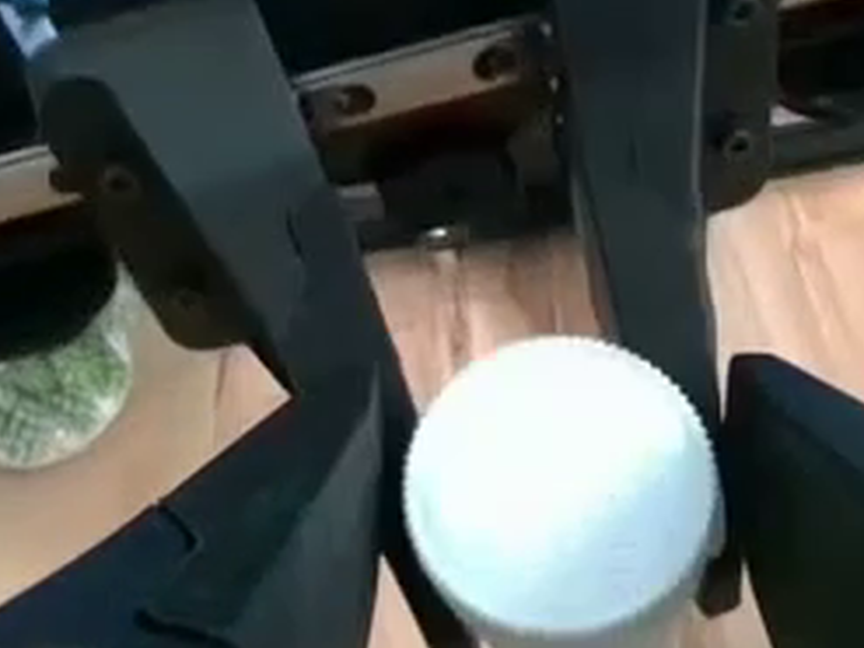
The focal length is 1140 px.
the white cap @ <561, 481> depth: 9 cm
